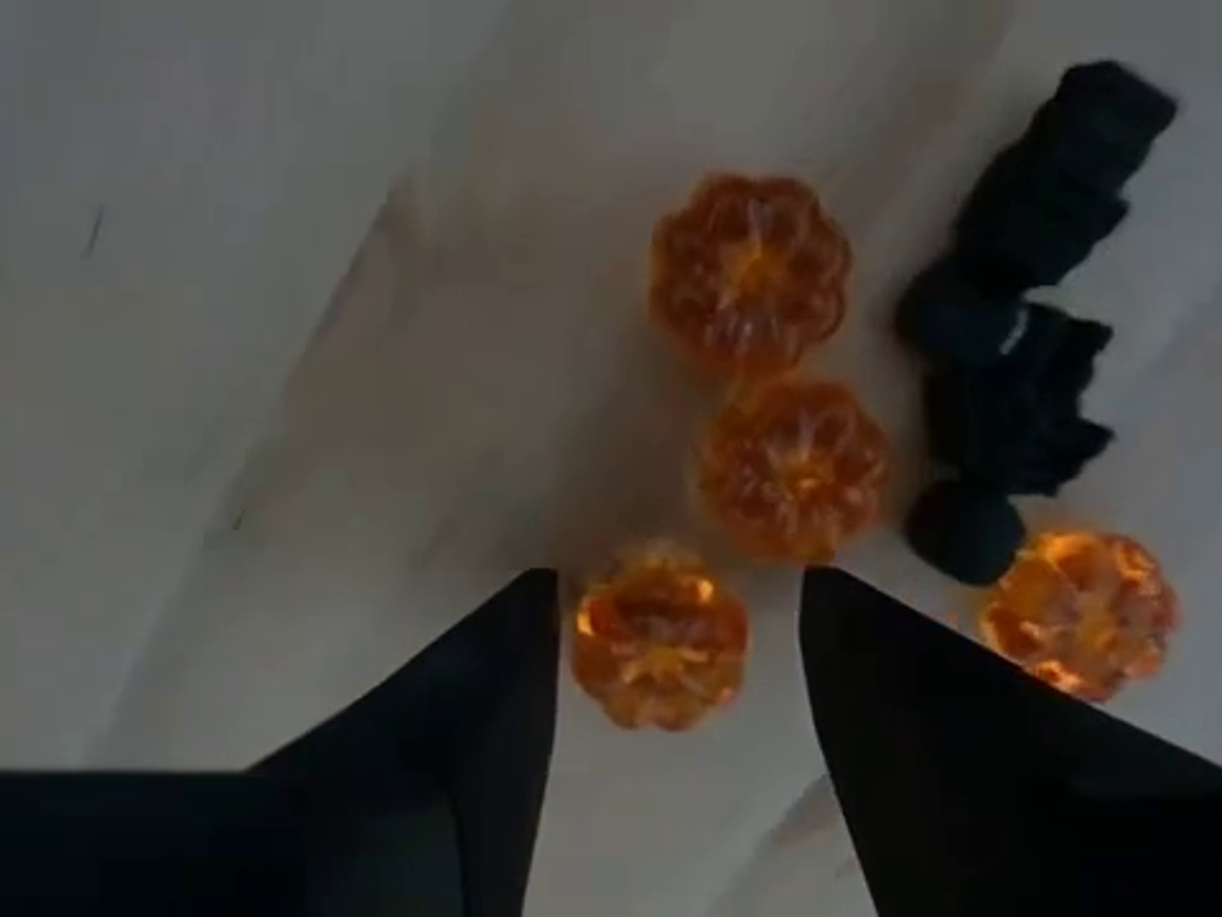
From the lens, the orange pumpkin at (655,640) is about 4.1 inches away.
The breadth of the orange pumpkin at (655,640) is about 0.9 inches.
